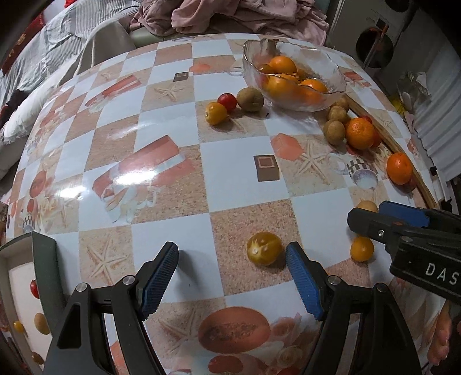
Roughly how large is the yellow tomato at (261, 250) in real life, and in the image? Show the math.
Actual size ≈ 2.4 cm
Endpoints: (252, 262), (275, 234)
Size in the image = √((275 - 252)² + (262 - 234)²) = 36 px
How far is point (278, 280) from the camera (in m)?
0.12
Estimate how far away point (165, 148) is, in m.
0.15
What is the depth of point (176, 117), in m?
0.17
